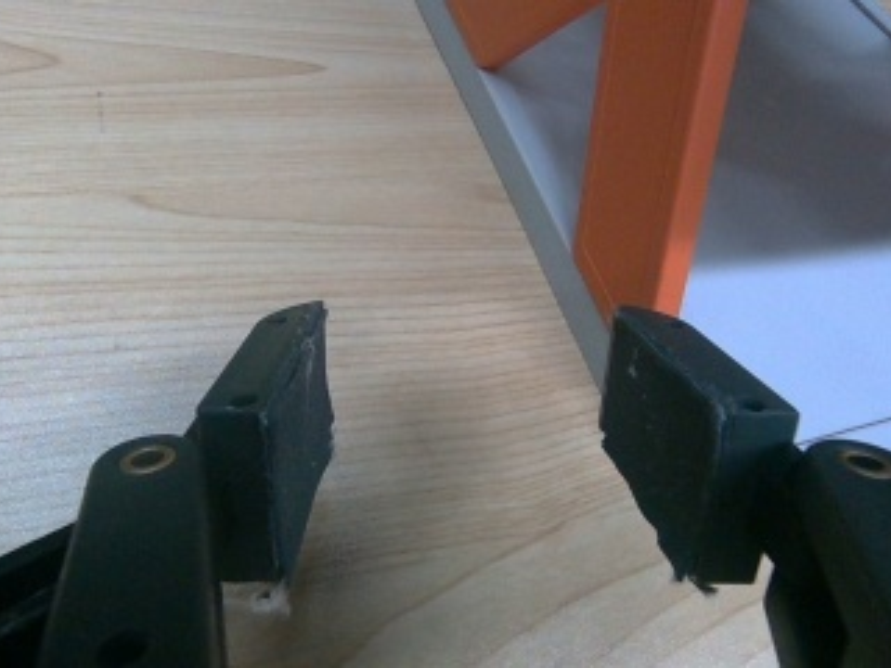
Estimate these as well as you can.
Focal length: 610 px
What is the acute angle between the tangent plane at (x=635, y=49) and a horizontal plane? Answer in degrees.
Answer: 90
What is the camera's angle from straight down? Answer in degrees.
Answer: 36
